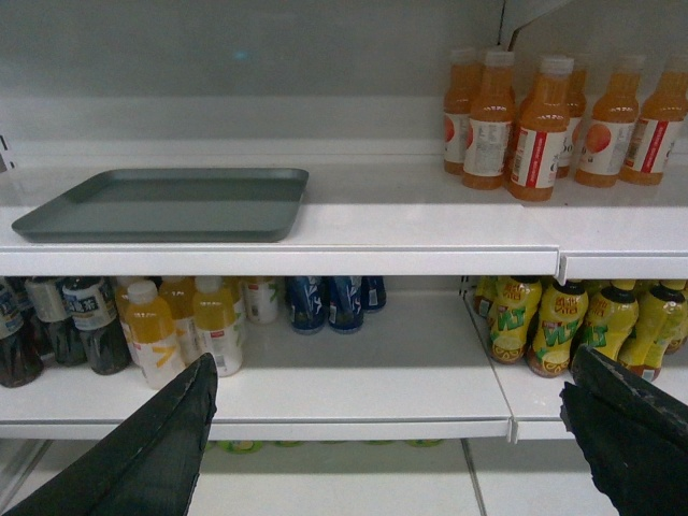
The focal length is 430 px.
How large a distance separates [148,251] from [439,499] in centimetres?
68.4

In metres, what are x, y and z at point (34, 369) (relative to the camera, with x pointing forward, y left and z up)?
(0.724, 0.538, -0.174)

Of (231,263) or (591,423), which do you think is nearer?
(591,423)

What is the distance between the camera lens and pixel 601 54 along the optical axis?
733 millimetres

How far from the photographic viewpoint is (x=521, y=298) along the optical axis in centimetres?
68.3

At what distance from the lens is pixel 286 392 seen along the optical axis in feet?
2.299

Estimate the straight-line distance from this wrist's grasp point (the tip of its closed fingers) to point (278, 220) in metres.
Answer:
0.481

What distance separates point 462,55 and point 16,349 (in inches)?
33.38

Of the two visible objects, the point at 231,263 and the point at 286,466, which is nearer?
the point at 231,263

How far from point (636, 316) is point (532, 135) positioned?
1.035ft

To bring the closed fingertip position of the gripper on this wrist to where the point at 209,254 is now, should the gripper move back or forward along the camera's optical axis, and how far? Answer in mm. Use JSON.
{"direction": "forward", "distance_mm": 396}

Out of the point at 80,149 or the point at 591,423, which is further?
the point at 80,149

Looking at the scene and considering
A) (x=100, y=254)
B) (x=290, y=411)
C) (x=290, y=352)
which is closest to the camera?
(x=100, y=254)

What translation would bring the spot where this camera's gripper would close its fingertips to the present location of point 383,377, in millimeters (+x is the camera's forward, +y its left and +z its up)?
(632, -42, -167)

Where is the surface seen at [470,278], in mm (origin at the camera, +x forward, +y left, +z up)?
(931, -253, -27)

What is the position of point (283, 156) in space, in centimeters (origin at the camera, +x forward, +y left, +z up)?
(79.8, 12.9, 20.4)

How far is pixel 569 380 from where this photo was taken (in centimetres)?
9.8

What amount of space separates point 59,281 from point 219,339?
0.900 ft

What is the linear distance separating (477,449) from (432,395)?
295mm

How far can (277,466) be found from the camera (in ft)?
2.854

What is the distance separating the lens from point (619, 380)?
86 mm

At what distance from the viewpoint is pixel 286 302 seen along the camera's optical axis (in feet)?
2.909

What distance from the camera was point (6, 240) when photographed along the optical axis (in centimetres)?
52.5

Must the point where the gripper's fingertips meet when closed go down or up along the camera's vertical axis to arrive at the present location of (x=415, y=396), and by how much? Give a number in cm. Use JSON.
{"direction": "down", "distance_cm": 18.8}

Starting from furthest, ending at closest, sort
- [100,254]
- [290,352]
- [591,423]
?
[290,352] → [100,254] → [591,423]

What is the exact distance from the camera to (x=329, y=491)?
82.4 cm

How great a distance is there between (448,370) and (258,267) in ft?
1.350
